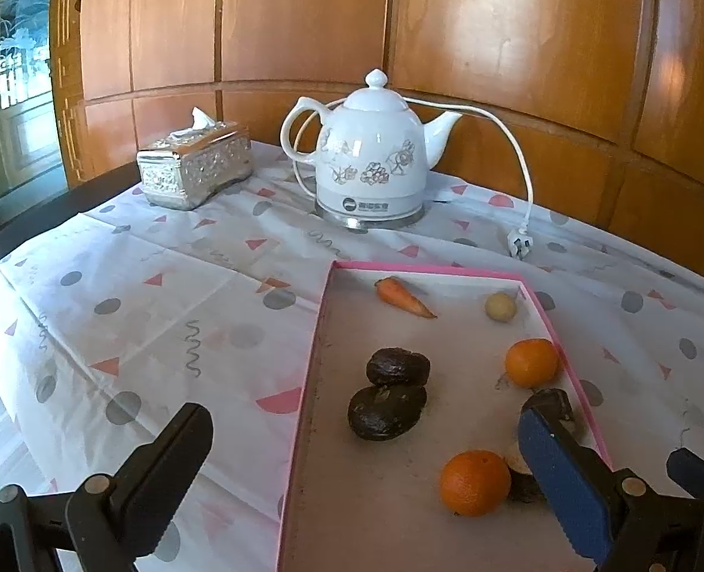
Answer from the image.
The surface at column 165, row 286 or the silver tissue box at column 195, row 168: which one is farther away from the camera?
The silver tissue box at column 195, row 168.
In the actual world, the white floral electric kettle at column 374, row 162 is how far from the surface at column 167, row 386 (millimeters)?
322 mm.
Tell me the distance from the camera to the surface at column 353, row 361. Give it in millimeters.
272 mm.
What is the range offset of the white floral electric kettle at column 374, row 162 behind the carrot at column 404, row 296 (millimeters)?
92 mm.
Please determine how far apart the silver tissue box at column 195, row 168 and the carrot at column 404, row 296 are. Give it in millimeters.
376 mm.
What is the depth value of the surface at column 161, row 234 (millimeters)?
444 mm.
Tell me how far into the scene the surface at column 167, row 386 sits, measured from the camera. Give it in millimeters.
243 mm.
For this image, determine the depth of the surface at column 410, row 174. Give it in millimeters.
431 mm.
